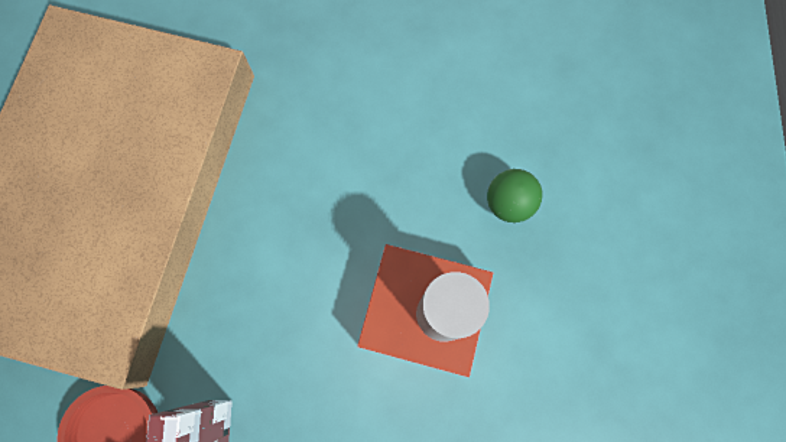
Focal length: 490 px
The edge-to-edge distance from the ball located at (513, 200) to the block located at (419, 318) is 4 cm.
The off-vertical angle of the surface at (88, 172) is 90°.
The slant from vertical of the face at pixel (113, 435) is 90°.
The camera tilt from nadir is 16°.
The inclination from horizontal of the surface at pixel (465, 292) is 0°.
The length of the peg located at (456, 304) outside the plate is 6 cm.
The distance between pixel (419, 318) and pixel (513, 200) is 11 cm.
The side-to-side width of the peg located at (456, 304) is 4 cm.
